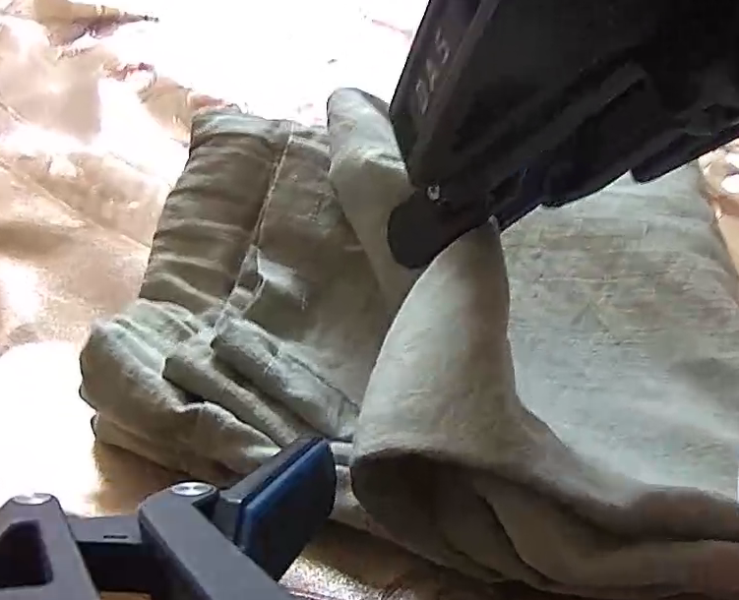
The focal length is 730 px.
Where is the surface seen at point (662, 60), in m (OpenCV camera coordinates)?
(0.047, -0.040, 0.110)

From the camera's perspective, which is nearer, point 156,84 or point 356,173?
point 356,173

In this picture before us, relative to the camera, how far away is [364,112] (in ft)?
0.860

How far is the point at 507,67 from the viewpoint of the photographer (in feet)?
0.373

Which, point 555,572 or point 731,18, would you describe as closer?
point 731,18

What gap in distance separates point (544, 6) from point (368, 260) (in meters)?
0.171

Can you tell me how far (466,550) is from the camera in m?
0.164

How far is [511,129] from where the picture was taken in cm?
13.1

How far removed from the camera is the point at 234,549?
8.6 cm

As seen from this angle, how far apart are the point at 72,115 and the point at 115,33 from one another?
0.092 m

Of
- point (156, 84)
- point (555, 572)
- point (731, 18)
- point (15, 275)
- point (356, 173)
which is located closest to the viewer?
point (731, 18)

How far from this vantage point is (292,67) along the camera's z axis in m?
0.405

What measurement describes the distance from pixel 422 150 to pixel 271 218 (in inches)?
5.47

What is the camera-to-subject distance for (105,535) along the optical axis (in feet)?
0.303

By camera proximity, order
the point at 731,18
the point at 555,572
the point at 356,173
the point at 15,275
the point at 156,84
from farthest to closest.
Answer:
the point at 156,84 → the point at 15,275 → the point at 356,173 → the point at 555,572 → the point at 731,18

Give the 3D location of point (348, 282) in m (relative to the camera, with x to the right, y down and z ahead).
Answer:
(-0.007, -0.006, 0.264)

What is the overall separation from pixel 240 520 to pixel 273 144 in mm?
208

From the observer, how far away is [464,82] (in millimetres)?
118

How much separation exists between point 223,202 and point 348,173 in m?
0.057

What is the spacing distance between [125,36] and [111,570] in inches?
15.27

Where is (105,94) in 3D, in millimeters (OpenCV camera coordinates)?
(-142, -103, 357)

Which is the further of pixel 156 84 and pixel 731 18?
pixel 156 84

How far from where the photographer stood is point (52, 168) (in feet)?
1.025
